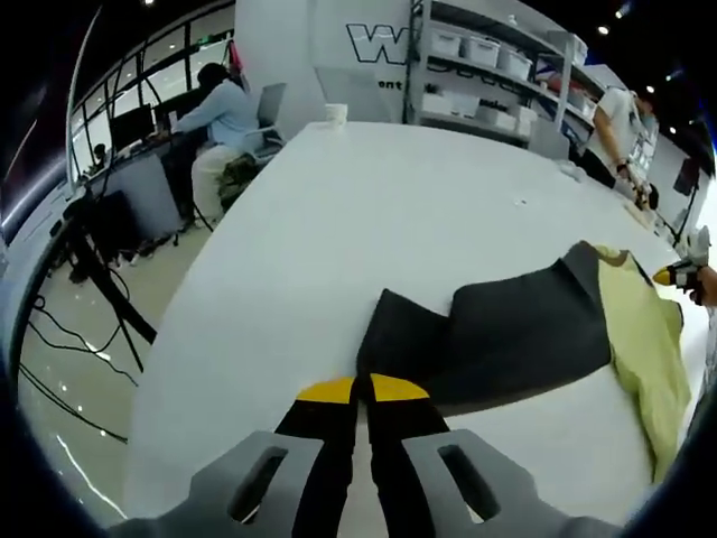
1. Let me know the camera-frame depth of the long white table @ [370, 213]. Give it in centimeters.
about 28.5 centimeters
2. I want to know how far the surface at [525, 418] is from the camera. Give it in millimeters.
about 114 millimeters
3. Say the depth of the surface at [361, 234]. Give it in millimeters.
about 252 millimeters
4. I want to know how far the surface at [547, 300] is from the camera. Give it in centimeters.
about 18.7 centimeters
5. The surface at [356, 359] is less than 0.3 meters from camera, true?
yes
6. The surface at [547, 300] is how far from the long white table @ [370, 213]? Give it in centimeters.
about 22.7 centimeters
